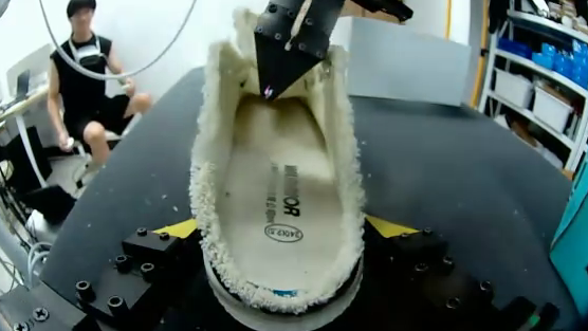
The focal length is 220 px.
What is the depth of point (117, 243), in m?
0.103
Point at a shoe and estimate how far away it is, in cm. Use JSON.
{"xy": [278, 194], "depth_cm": 12.0}
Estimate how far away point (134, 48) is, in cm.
133.0
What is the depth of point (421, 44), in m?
0.335
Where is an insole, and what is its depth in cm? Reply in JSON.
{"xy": [280, 217], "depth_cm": 10.4}
